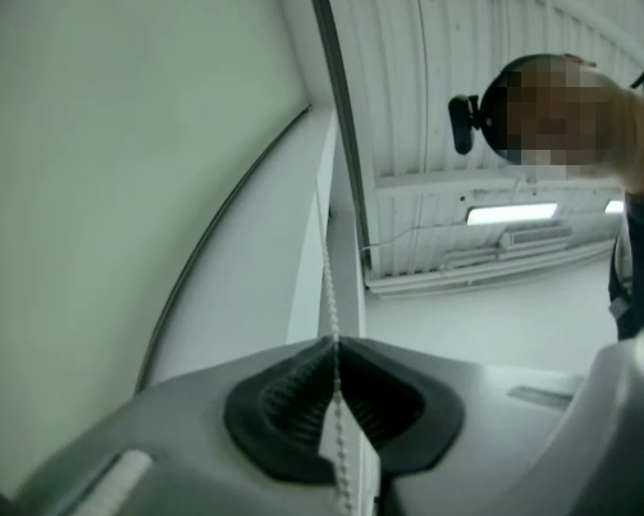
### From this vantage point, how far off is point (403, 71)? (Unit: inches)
It's 32.5 in away.

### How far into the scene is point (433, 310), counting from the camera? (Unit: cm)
Close to 212.2 cm.

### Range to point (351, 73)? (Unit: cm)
Somewhere near 76.6 cm.

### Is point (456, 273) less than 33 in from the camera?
Nope

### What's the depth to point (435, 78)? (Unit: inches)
Its depth is about 32.3 in.

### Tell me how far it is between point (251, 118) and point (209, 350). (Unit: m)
Close to 0.473 m.

